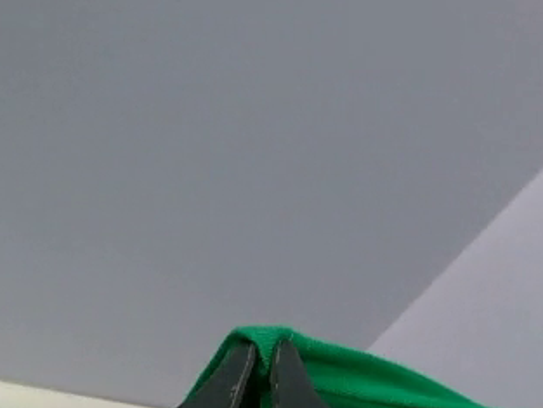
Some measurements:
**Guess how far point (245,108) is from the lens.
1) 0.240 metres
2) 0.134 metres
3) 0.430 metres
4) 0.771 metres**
4

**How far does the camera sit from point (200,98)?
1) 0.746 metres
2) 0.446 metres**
1

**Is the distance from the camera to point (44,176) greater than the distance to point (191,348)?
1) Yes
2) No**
2

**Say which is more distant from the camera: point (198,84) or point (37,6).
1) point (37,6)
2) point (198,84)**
2

